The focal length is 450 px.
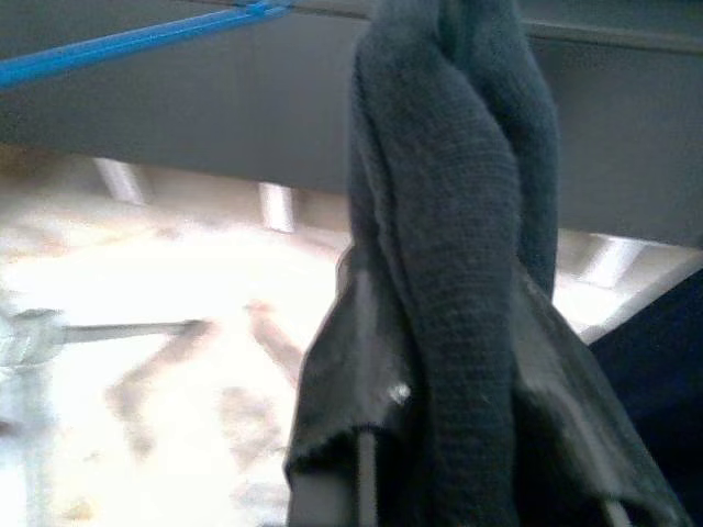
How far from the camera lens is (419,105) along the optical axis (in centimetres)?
6.2

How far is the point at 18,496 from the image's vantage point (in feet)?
2.230

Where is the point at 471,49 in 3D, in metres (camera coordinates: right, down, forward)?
(0.021, -0.036, 0.077)

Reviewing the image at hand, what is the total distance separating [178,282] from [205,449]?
0.376 meters

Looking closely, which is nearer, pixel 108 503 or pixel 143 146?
pixel 108 503

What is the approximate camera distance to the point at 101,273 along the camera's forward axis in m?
0.972

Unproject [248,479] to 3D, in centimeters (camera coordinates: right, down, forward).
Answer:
(-16.7, 36.3, 71.5)

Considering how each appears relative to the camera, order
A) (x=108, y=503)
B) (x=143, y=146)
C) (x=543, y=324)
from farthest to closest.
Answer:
(x=143, y=146), (x=108, y=503), (x=543, y=324)

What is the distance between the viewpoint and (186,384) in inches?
32.28

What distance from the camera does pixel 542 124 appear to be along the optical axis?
8.6cm

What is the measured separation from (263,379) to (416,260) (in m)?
0.828

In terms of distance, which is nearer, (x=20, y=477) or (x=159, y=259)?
(x=20, y=477)

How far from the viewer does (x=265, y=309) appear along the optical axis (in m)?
0.938

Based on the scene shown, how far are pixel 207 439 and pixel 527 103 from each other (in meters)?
0.806

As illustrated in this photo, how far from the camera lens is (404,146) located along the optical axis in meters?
0.063

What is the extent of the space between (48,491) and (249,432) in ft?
1.027

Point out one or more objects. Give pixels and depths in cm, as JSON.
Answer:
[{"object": "dark cloth", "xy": [450, 243], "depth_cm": 5.7}]

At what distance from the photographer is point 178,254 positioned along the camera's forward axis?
3.351 feet
